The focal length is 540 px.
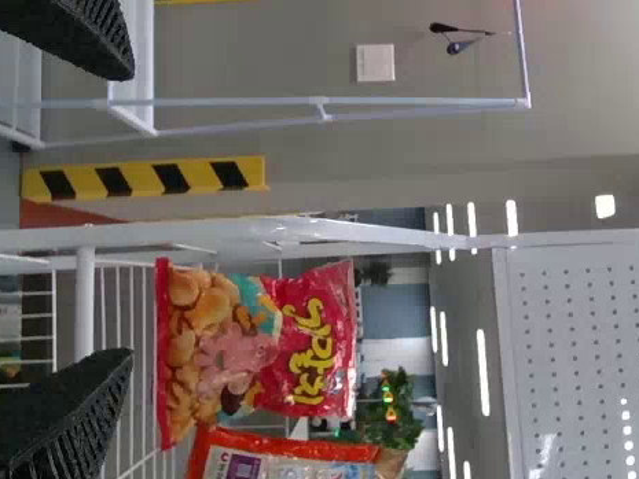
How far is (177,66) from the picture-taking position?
1.769m

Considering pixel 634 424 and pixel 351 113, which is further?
pixel 351 113

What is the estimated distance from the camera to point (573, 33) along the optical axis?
5.253 feet

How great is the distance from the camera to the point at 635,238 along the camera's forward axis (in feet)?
1.960

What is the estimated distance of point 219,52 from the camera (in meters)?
1.756

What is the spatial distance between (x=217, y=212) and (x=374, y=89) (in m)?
0.857

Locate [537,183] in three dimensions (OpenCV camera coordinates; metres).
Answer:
(0.787, -0.203, 1.895)

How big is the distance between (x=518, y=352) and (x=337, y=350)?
0.205m

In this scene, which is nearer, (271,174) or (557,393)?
(557,393)

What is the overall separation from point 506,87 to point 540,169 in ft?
0.952

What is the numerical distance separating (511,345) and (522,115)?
1.187 metres

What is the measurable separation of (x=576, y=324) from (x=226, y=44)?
4.919 ft

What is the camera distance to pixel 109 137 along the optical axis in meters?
1.740

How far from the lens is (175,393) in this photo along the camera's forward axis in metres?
0.519

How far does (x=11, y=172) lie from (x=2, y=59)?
0.355m

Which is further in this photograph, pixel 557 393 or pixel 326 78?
pixel 326 78

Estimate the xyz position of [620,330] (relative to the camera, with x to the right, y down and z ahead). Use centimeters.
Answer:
(33.6, 10.2, 58.8)

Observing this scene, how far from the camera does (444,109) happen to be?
4.949ft

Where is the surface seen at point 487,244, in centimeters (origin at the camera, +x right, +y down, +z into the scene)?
(19.1, 0.6, 60.7)

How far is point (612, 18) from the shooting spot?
158.9cm

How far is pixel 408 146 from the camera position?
163.6 cm
